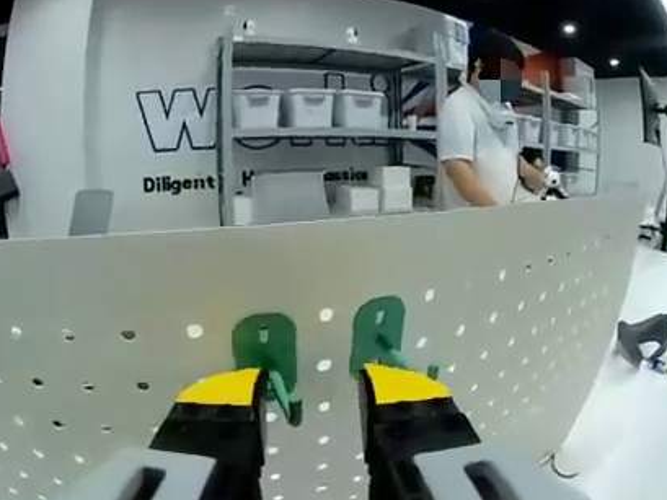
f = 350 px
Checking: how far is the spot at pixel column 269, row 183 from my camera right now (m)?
2.07 m
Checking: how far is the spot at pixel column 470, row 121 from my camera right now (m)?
1.26 m
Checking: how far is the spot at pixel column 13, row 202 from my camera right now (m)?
1.56 m
